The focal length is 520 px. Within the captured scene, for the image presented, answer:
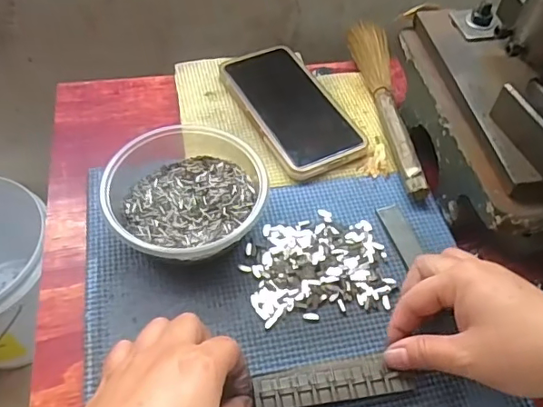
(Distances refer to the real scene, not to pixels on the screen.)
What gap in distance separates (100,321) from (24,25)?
48.8cm

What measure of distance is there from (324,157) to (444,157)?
0.313ft

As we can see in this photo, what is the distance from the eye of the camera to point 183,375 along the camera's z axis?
255 mm

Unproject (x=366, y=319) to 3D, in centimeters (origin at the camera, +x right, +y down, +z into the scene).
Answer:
(6.5, 8.0, 35.8)

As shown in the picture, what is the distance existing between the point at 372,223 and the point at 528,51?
0.529 feet

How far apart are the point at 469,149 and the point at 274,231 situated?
15.3cm

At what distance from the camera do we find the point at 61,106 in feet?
1.59

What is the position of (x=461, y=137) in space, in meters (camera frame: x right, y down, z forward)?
(0.138, -0.048, 0.378)

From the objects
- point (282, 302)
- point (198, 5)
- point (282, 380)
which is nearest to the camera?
point (282, 380)

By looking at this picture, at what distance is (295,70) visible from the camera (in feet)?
1.66

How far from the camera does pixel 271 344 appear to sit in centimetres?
34.5

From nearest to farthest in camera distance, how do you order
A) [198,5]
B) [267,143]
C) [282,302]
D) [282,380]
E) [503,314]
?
[503,314], [282,380], [282,302], [267,143], [198,5]

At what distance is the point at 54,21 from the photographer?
656mm

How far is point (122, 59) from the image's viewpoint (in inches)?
27.41

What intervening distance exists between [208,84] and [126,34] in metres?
0.24

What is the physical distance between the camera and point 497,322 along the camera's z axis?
10.82 inches

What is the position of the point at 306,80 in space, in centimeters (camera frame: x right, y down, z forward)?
(3.3, -11.7, 49.6)

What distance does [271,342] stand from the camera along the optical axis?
1.134 feet

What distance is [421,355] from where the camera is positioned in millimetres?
311

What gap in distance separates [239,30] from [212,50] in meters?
0.04

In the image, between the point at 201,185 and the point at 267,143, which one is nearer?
the point at 201,185

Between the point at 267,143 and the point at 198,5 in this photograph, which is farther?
the point at 198,5

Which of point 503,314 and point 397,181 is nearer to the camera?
point 503,314
